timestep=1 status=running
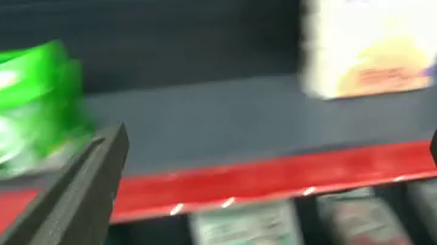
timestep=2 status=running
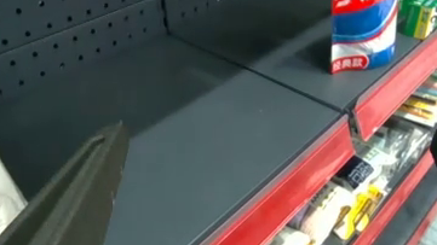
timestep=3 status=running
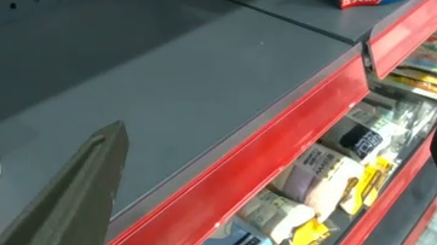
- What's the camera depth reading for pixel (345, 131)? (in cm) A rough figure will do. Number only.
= 77
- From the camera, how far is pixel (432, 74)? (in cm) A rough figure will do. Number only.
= 102
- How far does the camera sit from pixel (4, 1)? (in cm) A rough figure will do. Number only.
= 45
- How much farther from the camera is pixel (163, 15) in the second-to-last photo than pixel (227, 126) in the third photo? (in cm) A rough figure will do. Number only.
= 32
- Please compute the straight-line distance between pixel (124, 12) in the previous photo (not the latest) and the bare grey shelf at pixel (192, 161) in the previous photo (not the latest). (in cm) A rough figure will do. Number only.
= 27
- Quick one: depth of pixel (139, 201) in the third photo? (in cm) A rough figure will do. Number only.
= 24
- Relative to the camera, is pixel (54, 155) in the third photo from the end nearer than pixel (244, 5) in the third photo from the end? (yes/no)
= Yes
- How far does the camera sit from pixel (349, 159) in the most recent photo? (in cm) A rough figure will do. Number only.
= 73
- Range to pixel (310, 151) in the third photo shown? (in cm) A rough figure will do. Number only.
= 76
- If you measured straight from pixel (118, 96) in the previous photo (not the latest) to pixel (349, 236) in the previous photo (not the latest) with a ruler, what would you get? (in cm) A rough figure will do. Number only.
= 56
